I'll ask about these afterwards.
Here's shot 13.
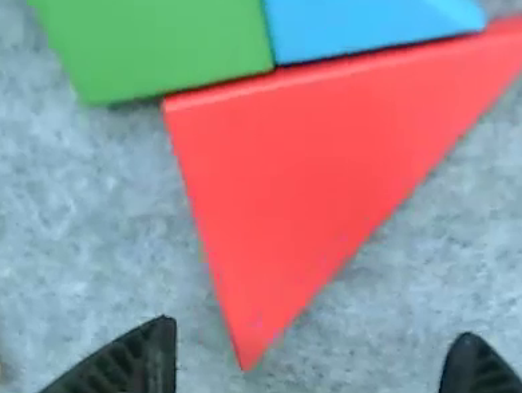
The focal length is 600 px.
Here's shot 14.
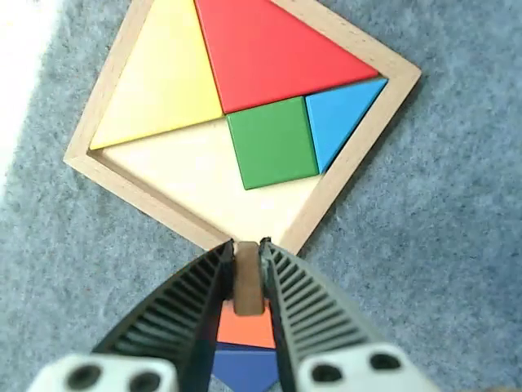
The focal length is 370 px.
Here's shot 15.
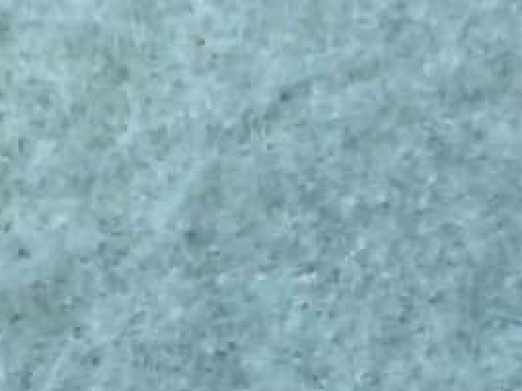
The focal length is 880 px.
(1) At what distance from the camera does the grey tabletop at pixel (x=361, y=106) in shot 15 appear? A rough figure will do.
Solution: roughly 151 millimeters
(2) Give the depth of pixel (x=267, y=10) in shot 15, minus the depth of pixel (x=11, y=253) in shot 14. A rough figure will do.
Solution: -50 millimeters
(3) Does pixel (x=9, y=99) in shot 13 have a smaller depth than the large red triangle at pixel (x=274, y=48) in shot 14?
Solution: yes
